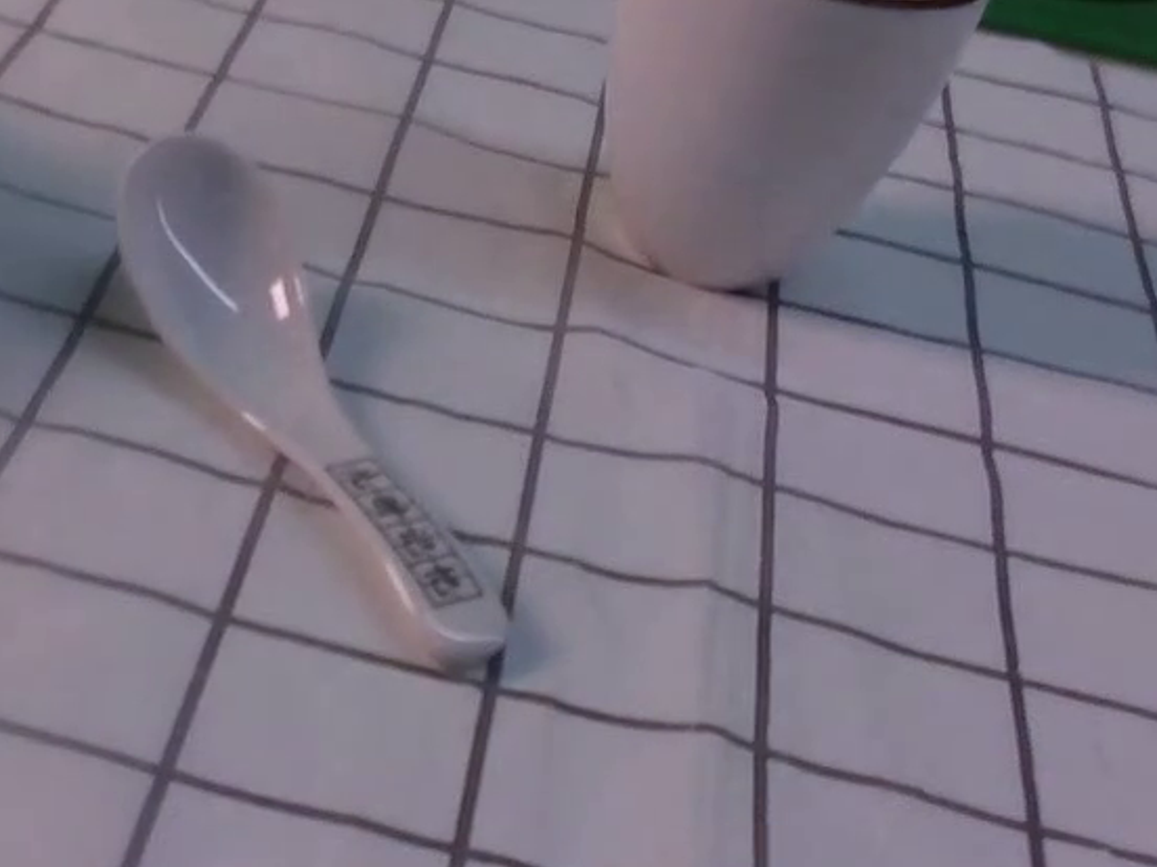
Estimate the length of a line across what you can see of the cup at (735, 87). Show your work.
Actual size: about 7.2 cm
Edge pixels: (608, 87), (940, 87)
Apparent size = 940 - 608 = 332 px
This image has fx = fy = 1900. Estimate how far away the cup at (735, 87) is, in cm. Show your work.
Depth = focal length * actual size / apparent size = 1900 * 7.2 / 332 = 41.2 cm
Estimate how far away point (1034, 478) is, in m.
0.418
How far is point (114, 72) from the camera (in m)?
0.474
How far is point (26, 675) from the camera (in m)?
0.314
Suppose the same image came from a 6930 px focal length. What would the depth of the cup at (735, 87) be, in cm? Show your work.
Depth = focal length * actual size / apparent size = 6930 * 7.2 / 332 = 150.3 cm
